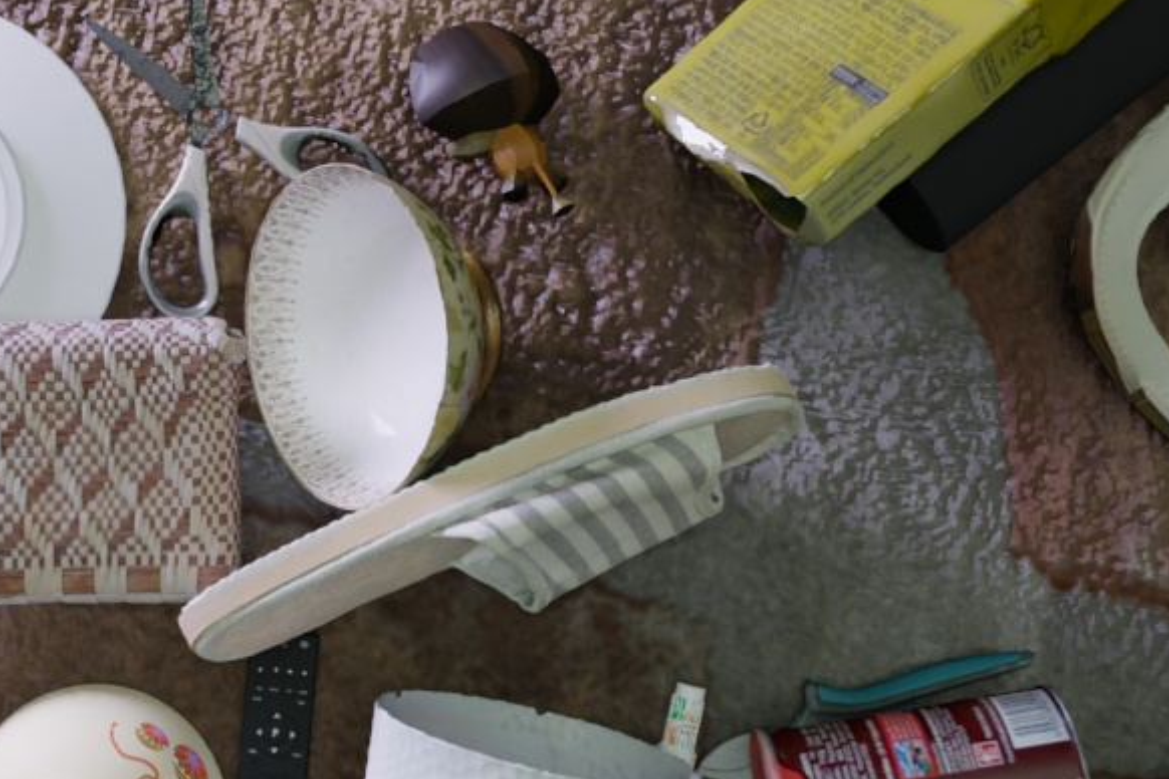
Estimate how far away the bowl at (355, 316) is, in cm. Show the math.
Opposite edges: (353, 164), (353, 511)
Physical span ~ 14.7 cm
Apparent span = 511 - 164 = 347 px
Focal length ~ 1840 px
Depth = focal length * physical span / apparent span = 1840 * 14.7 / 347 = 77.9 cm
